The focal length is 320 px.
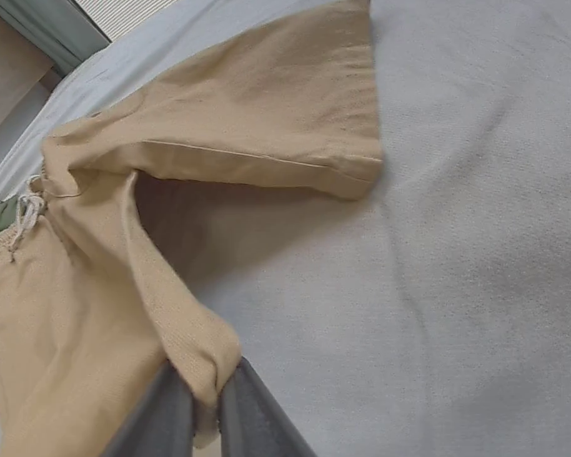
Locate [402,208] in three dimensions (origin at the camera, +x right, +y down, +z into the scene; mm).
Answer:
(57, -9, 159)

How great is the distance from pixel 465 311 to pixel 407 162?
0.263ft

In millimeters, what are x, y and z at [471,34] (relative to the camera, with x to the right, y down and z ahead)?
(139, -129, 197)

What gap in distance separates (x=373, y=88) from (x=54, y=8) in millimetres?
1260

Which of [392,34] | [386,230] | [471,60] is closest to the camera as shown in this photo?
[386,230]

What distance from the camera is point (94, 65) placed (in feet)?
2.731

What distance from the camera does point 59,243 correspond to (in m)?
0.292

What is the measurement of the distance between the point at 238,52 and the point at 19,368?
1.115 ft

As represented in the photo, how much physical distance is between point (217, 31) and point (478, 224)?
1.478 ft

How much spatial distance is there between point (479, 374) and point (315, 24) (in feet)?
0.855

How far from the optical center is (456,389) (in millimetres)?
113

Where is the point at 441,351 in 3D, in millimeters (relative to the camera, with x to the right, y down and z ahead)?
(62, 48, 122)

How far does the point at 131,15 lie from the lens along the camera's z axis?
92.9 cm

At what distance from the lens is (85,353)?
7.31 inches

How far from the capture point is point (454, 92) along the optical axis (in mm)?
180

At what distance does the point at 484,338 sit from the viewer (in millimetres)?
117

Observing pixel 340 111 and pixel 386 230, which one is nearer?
pixel 386 230

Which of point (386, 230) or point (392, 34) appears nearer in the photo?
point (386, 230)

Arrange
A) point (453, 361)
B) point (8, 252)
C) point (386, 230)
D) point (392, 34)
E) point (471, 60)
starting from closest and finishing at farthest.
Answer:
point (453, 361)
point (386, 230)
point (471, 60)
point (392, 34)
point (8, 252)

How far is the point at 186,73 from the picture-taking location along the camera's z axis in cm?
26.8

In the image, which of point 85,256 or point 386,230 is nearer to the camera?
point 386,230

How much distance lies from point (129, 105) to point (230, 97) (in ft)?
0.405

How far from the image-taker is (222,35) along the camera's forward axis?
40.6 centimetres
